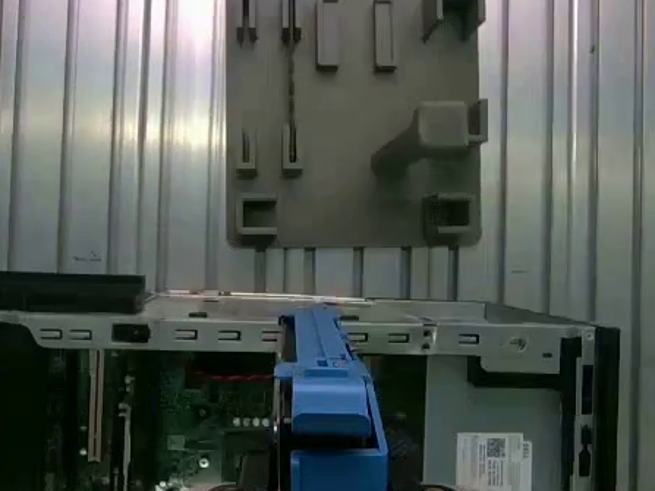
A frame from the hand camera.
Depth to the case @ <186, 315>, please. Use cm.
31.0 cm
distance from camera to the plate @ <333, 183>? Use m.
0.474 m
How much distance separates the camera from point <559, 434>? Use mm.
335 mm
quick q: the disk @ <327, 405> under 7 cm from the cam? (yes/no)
no
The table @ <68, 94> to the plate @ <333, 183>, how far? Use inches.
9.1 in
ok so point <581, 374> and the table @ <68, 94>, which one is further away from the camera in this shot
the table @ <68, 94>
